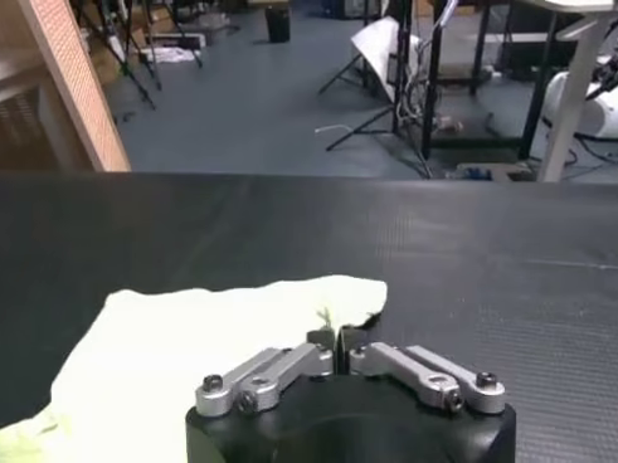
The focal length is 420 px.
**What's the camera depth reading for the point at <13, 179>? No need to be exact. Use a full sentence.**
From the viewpoint of this photo, the point at <13, 179> is 40 cm away.

**What distance is there between the point at <242, 151> and the point at <531, 368>? No need to be exact. Use a full sentence.**
Taking depth into account, the point at <242, 151> and the point at <531, 368> are 231 cm apart.

**Q: distance between the point at <492, 97> and the point at <13, 179>? No need to be exact. Use a full sentence.**
The distance separating the point at <492, 97> and the point at <13, 179> is roughly 302 cm.

**Depth ordering question: the point at <466, 264> in front of the point at <492, 97> relative to the camera?**
Yep

**Straight-line distance, the point at <230, 53> to the point at <466, 264>? No need to be exact. Use a full sentence.**
The real-world distance between the point at <230, 53> and the point at <466, 264> is approximately 457 cm.

**Which is closer to where the photo was taken from, the point at <230, 53> or the point at <531, 368>? Use a full sentence.**
Between the point at <531, 368> and the point at <230, 53>, the nearer to the camera turns out to be the point at <531, 368>.

